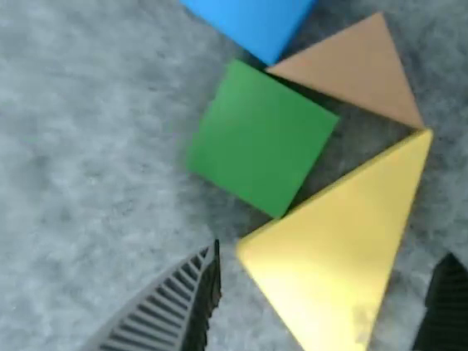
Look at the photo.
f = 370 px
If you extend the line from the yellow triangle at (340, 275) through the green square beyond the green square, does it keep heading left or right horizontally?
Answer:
Left.
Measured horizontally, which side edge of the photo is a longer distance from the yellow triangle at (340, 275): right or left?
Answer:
Left.
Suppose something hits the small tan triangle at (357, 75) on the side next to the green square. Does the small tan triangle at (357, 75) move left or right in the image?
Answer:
Right.
